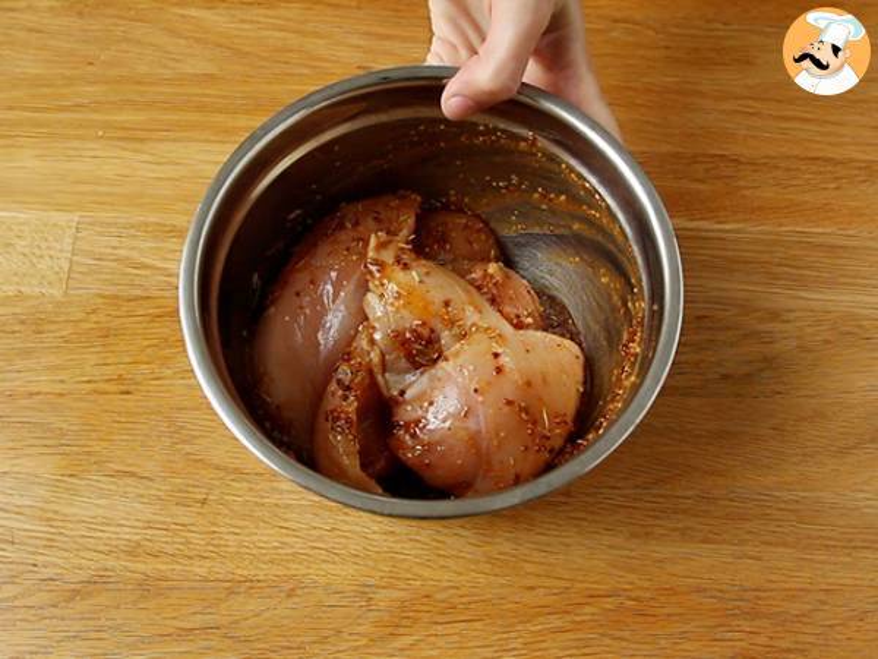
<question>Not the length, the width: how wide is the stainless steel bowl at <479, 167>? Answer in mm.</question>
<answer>224mm</answer>
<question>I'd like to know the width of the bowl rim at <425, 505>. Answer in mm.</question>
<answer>209mm</answer>
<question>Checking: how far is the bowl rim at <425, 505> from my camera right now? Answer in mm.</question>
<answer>646mm</answer>
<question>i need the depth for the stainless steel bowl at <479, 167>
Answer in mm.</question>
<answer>773mm</answer>
